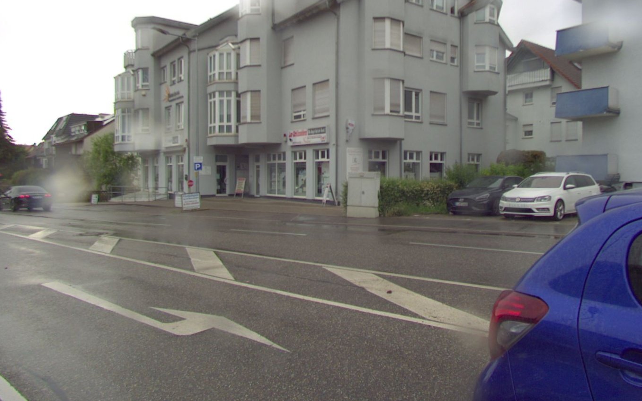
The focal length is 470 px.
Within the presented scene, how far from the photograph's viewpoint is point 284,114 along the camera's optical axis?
25.8 metres

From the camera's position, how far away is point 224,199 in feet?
95.8

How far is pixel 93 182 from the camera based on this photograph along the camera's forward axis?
4950 centimetres

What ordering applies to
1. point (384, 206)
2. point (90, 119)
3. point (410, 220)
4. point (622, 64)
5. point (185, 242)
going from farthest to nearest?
point (90, 119), point (622, 64), point (384, 206), point (410, 220), point (185, 242)

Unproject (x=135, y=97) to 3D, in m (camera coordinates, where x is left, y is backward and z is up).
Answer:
(13.00, -33.20, 7.01)

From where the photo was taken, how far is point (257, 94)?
25.5 metres

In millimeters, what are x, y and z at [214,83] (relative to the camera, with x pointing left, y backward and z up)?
(6138, -27044, 6533)

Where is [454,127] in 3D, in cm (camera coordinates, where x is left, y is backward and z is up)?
(-766, -2667, 406)

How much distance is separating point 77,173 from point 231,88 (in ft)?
95.3

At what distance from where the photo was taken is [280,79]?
25.9 meters

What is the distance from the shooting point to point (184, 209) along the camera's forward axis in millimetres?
21919

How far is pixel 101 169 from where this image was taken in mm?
40438

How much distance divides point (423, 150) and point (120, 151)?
2209cm

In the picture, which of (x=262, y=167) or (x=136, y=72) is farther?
(x=136, y=72)

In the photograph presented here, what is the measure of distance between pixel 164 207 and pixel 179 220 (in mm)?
7199

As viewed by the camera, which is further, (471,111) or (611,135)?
(471,111)

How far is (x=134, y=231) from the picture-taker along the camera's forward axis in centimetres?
1465

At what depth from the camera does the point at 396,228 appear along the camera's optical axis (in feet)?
44.6

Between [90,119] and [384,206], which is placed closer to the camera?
[384,206]

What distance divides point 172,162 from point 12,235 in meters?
17.4

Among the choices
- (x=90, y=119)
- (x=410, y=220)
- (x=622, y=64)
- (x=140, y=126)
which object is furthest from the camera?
(x=90, y=119)

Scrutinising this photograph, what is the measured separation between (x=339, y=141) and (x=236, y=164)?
34.7ft

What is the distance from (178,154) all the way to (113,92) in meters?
9.43
